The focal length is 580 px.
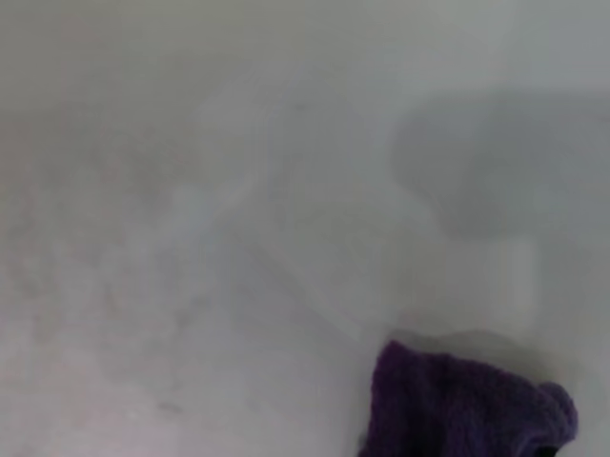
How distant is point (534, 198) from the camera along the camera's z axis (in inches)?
8.66

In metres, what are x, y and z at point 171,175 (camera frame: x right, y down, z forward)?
(-0.052, -0.020, 0.213)

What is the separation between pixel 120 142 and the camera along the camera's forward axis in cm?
21.4

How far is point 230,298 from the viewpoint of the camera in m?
0.206

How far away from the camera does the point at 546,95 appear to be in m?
0.228

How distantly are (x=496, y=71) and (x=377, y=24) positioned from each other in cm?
5.0

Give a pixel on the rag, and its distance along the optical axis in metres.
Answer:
(467, 405), 0.191 metres

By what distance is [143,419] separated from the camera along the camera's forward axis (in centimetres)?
19.7

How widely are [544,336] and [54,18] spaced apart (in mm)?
218

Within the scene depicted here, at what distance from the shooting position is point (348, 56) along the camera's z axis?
0.226m

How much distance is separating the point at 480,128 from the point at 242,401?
135mm

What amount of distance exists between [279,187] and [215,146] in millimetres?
29

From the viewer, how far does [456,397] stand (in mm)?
193

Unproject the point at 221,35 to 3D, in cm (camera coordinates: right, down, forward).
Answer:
(-3.5, -7.5, 22.5)

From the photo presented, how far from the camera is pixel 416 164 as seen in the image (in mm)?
220
